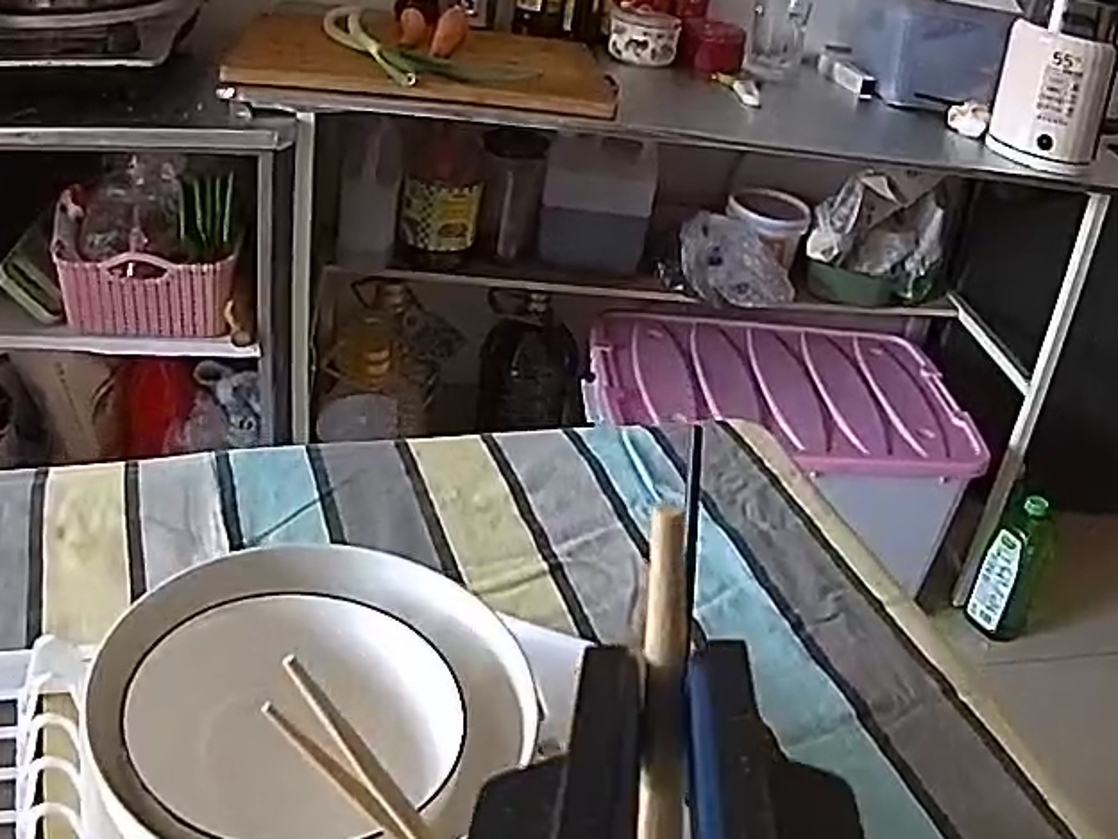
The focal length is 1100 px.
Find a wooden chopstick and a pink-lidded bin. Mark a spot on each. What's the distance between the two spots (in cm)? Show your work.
Wooden chopstick: at (369, 788), depth ≈ 25.6 cm
Pink-lidded bin: at (866, 415), depth ≈ 150.2 cm
Offset across the image ≈ 36.8 cm
Depth offset = 150.2 - 25.6 = 124.6 cm
Total distance = √(offset across the image² + depth offset²) = √(36.8² + 124.6²) = 129.9 cm
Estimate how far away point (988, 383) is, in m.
1.629
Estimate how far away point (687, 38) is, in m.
1.499
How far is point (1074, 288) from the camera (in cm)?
139.8
